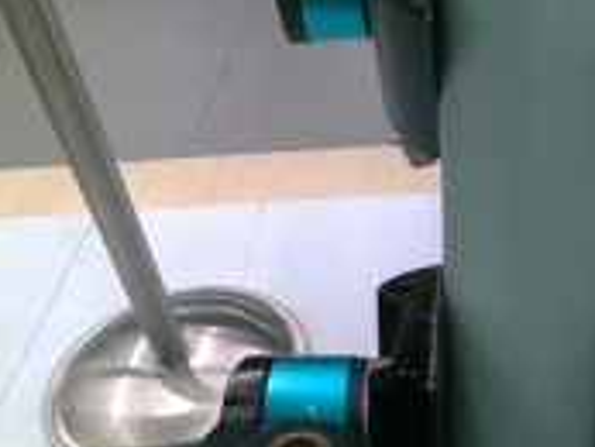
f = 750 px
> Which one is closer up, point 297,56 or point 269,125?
Point 269,125
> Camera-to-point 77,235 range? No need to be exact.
59 cm
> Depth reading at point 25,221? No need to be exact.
61 cm
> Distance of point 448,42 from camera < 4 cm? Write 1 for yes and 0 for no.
0
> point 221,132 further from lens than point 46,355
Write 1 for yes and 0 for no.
1
